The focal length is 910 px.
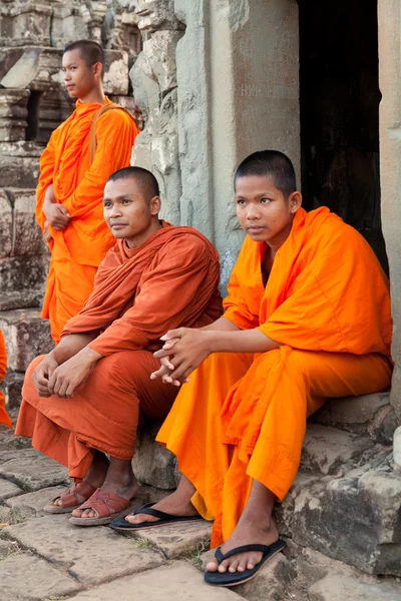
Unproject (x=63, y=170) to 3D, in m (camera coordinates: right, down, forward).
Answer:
(-0.80, -0.76, 5.32)

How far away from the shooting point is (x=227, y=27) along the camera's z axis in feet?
13.9

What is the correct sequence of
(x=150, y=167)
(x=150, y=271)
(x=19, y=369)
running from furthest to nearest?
(x=19, y=369), (x=150, y=167), (x=150, y=271)

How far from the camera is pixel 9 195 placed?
6527 millimetres

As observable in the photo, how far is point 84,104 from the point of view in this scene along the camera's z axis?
5395 millimetres

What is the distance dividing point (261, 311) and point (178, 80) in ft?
4.97

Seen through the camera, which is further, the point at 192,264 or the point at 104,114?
the point at 104,114

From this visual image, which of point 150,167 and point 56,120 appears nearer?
point 150,167

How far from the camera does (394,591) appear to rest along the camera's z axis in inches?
115

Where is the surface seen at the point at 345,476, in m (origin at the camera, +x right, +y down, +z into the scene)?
(0.52, 0.63, 3.24)

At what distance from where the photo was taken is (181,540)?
3.38m

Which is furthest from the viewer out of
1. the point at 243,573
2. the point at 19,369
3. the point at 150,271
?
the point at 19,369

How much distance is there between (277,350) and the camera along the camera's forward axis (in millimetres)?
3354

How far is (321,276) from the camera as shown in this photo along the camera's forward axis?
11.0 feet

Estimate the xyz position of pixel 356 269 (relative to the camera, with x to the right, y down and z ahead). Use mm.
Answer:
(580, -114, 3377)

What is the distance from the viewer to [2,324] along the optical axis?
6457 millimetres

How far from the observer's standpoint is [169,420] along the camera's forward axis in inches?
141

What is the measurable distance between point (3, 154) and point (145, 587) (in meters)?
4.40

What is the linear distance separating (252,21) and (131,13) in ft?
10.5

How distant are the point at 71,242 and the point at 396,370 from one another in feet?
7.98

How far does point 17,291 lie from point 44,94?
1.51 metres

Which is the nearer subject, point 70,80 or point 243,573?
point 243,573

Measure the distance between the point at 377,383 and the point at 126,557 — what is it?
116cm
